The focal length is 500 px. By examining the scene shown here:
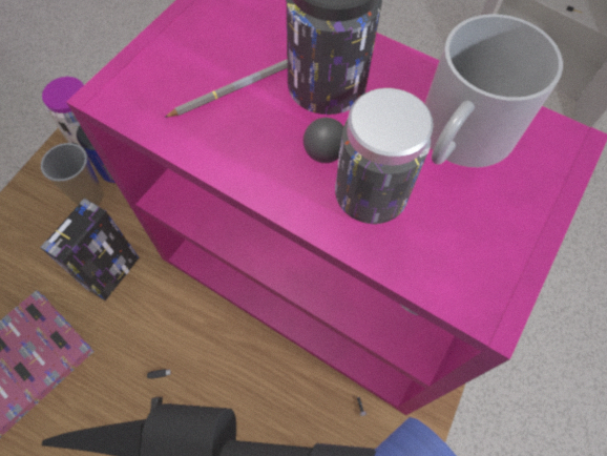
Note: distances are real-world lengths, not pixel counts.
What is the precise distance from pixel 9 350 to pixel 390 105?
68.7cm

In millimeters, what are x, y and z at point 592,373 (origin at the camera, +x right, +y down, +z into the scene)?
(931, 468, 1638)

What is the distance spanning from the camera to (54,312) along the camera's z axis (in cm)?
76.9

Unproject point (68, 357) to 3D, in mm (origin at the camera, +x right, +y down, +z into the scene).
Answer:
(-347, 192, 740)

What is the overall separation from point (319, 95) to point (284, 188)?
0.090m

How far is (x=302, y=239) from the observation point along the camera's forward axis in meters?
0.421

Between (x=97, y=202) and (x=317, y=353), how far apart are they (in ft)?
1.506

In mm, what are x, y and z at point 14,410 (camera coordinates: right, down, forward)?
(-409, 257, 706)

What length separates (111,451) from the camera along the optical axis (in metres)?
0.422

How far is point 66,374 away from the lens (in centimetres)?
74.3

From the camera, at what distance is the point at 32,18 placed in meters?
2.305

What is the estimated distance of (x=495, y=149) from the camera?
1.414 feet

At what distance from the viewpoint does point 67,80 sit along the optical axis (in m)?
0.852

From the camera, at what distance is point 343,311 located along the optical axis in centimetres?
58.7

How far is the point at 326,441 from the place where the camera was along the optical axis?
71.4 centimetres
